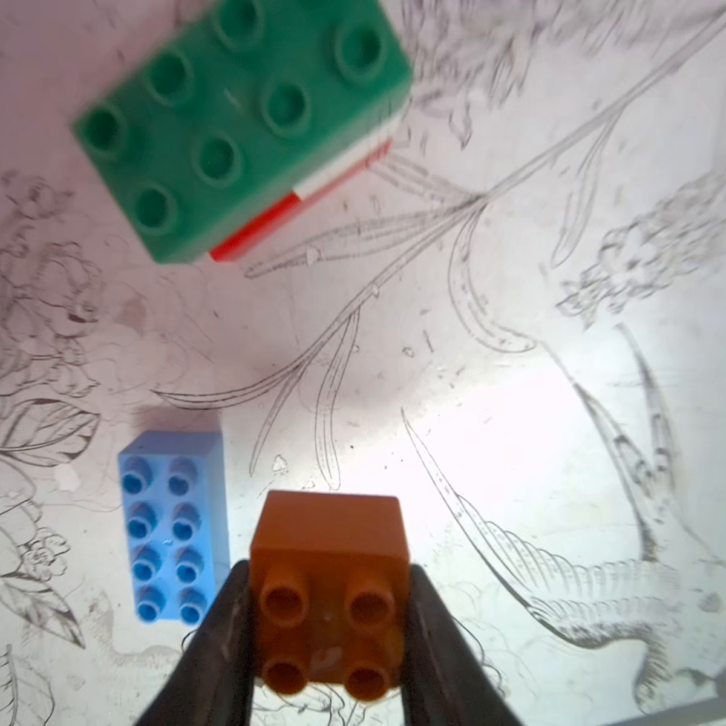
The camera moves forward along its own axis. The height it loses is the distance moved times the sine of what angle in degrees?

76°

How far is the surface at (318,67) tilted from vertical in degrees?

86°

